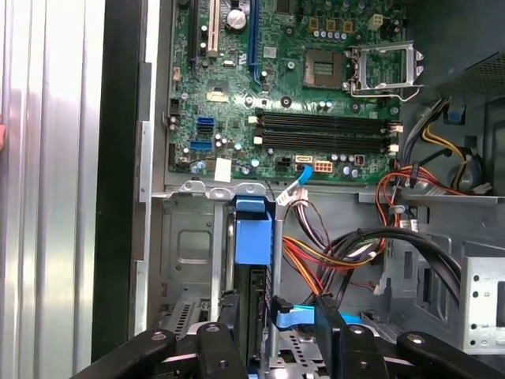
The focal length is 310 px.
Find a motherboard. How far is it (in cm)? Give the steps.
Location: (263, 102)
Edge pixels: (170, 86), (394, 92)
Apparent size = sqrt((394 - 170)^2 + (92 - 86)^2) = 224 px
Physical size: about 23.3 cm
Depth = focal length * physical size / apparent size = 310 * 23.3 / 224 = 32.2 cm
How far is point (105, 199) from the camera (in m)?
0.162
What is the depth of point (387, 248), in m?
0.294
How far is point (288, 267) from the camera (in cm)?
34.1
